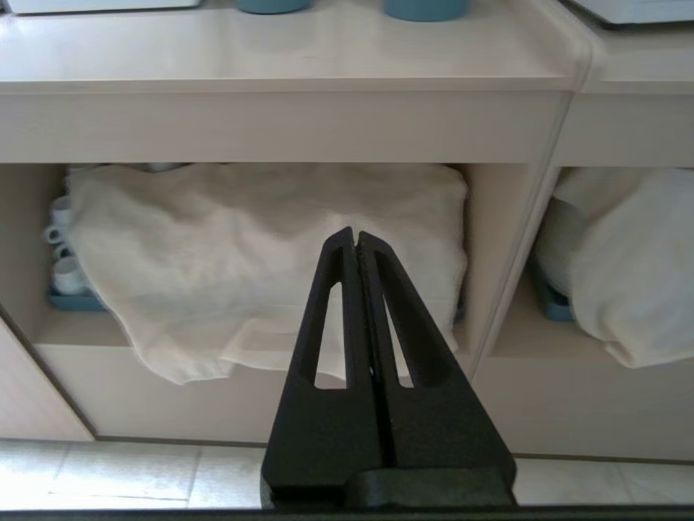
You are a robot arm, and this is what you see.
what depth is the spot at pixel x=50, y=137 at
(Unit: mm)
538 mm
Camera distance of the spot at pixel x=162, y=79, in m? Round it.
0.49 m
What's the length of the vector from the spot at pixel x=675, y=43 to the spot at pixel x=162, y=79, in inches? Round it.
23 in
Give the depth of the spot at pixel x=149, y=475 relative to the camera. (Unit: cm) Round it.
104 cm
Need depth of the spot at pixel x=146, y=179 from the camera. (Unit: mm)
851 mm
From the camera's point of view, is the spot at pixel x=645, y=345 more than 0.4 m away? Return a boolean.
true
